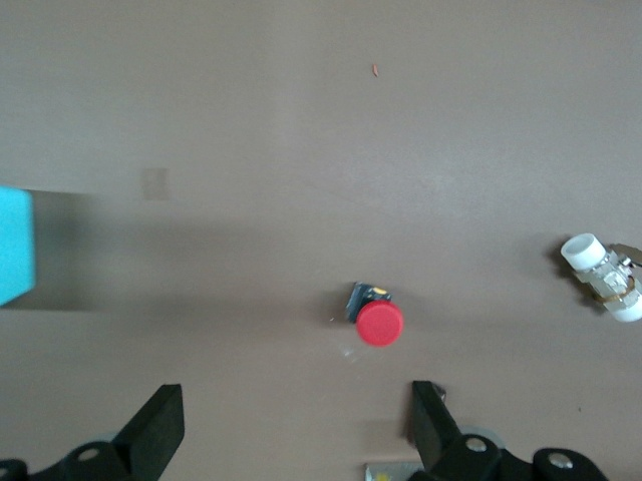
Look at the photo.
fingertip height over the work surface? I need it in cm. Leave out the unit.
22
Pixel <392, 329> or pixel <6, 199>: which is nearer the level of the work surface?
pixel <6, 199>
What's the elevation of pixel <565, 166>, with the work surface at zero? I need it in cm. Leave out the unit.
0
